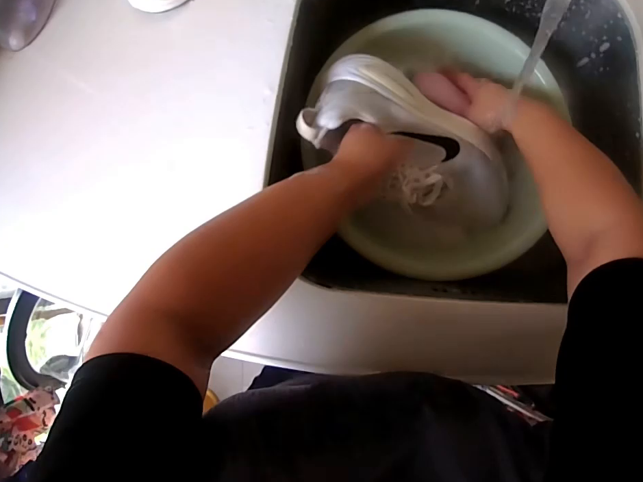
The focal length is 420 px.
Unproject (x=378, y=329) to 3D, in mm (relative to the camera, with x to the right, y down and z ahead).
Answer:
(48, 79, 366)

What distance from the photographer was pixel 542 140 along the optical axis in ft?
1.131

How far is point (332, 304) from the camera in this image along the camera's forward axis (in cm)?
37.9

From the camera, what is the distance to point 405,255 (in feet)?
1.561

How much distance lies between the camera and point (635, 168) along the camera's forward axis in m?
0.356

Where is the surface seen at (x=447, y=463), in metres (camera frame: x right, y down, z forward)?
(0.061, 0.124, 0.199)

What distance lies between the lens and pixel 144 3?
0.367m

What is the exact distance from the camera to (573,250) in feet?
0.995

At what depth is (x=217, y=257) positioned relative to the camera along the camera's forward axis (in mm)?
284

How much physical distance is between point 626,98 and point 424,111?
9.61 inches

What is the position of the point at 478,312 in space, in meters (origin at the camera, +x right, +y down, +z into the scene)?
(0.135, 0.067, 0.352)

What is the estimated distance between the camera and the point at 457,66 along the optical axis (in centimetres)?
50.4

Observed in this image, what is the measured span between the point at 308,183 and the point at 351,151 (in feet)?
0.219

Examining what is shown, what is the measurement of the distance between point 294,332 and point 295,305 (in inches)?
0.98

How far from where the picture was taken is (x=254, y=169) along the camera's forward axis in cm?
37.9
